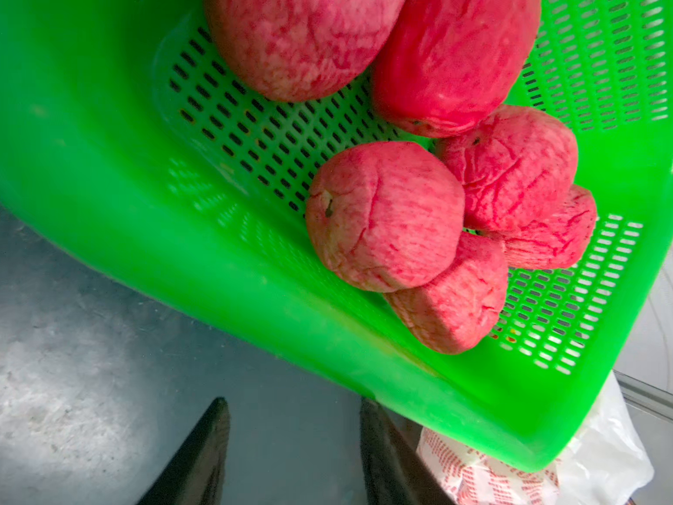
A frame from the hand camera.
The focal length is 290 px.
Along the gripper's own up/down axis, how far is the green basket at pixel column 109, row 203 from the gripper's pointing line?
Up: 2.8 in

Quick one: lateral offset from the jaws to the green basket at pixel column 109, row 203?
Left: 1.4 in

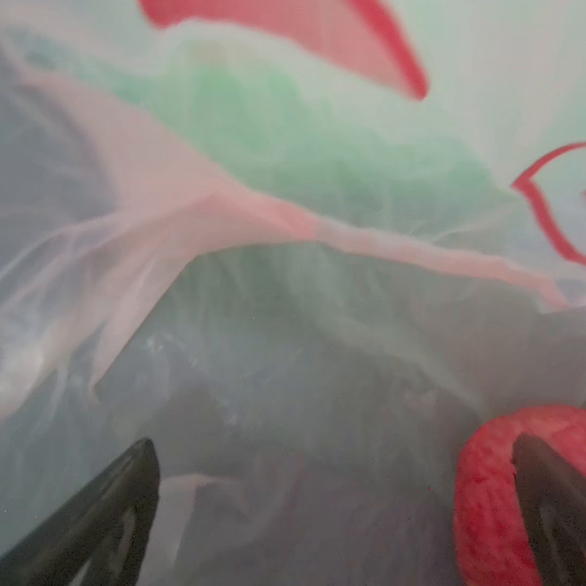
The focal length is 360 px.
Along the gripper's own up/down axis, how far is the apple at pixel column 485, row 476 from the gripper's pointing line?
Down: 1.5 in

Quick one: lateral offset from the jaws to the apple at pixel column 485, row 476?
Right: 2.3 in

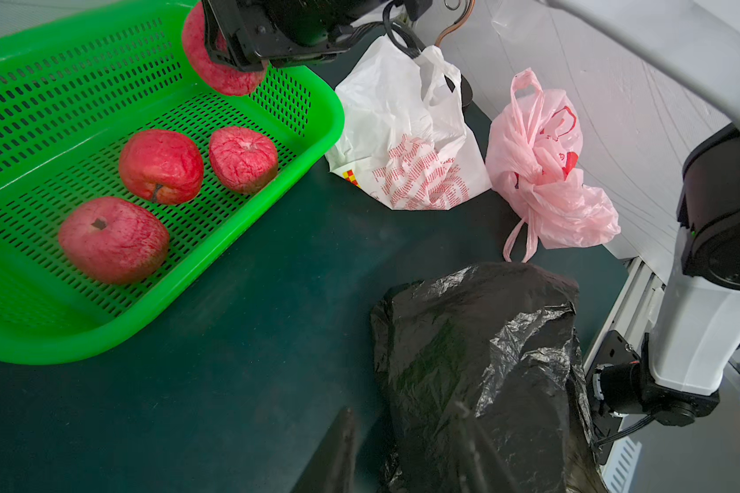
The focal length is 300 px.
Along the gripper's own up/down axis, how far is the white bag at pixel column 409, row 151 from the gripper's pointing line?
Up: 1.0 in

Quick one: lateral offset from the jaws to the pink bag at pixel column 550, row 183?
Right: 7.5 in

